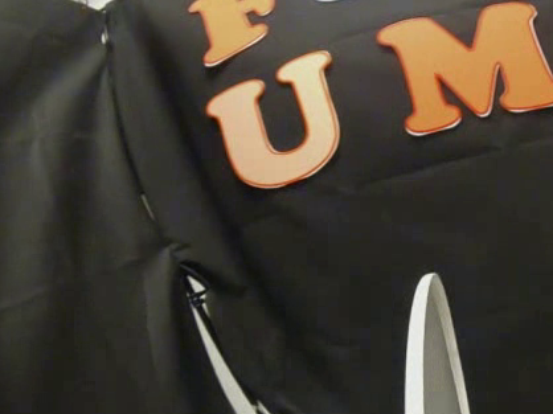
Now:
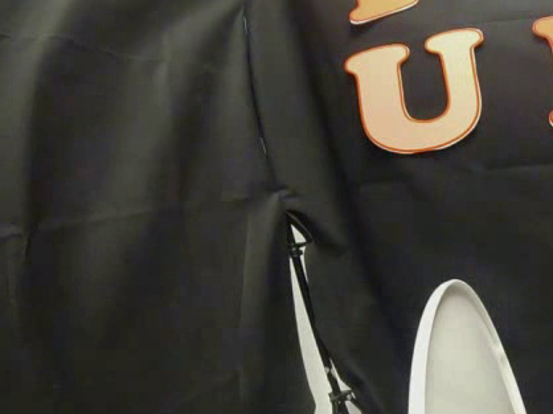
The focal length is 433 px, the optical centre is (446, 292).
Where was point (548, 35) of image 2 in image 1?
[393, 42]
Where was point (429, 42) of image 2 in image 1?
[280, 72]
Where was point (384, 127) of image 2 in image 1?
[252, 165]
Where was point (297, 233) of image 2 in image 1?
[194, 283]
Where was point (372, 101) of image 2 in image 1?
[236, 141]
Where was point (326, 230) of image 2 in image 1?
[222, 275]
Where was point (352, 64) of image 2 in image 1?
[213, 107]
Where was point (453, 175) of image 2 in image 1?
[326, 199]
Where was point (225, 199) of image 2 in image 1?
[118, 260]
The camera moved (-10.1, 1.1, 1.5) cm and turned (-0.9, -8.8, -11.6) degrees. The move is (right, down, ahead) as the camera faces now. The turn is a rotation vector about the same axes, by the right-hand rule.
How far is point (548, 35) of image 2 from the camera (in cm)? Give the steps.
Match in image 1: (393, 42)
Lens distortion: too large to triangulate
Depth by eye ≈ 87.4 cm
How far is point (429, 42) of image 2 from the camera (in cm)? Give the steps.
Match in image 1: (280, 72)
Lens distortion: too large to triangulate
Depth by eye ≈ 95.2 cm
